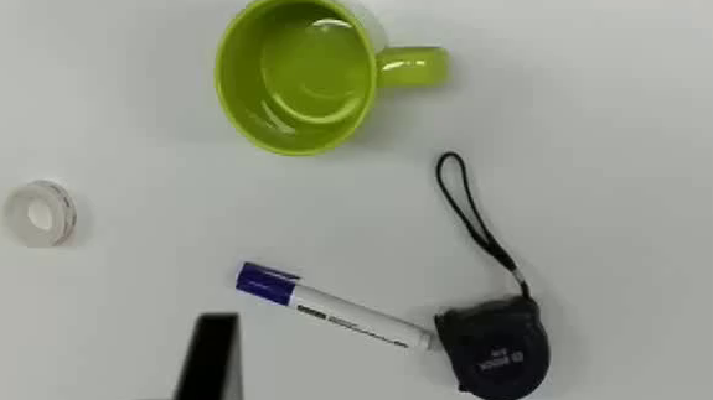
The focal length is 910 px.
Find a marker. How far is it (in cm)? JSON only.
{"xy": [262, 281], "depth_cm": 59.2}
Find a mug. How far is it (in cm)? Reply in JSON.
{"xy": [306, 61], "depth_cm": 56.0}
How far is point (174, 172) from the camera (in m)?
0.593
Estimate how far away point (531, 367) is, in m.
0.571
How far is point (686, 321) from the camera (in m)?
0.573
